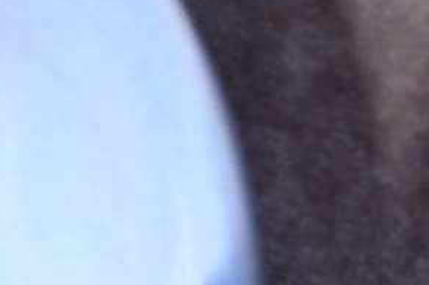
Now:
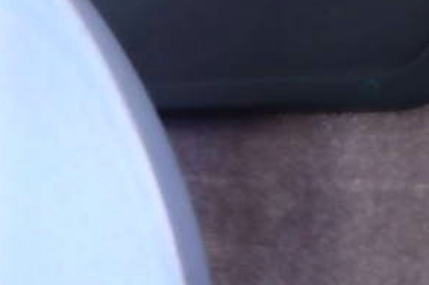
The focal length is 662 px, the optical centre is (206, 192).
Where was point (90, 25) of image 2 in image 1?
moved
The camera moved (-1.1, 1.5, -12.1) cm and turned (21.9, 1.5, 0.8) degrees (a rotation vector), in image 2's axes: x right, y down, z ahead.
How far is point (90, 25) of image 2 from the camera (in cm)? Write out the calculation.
Match in image 1: it moved, so can't triangulate
Estimated depth ≈ 9.5 cm
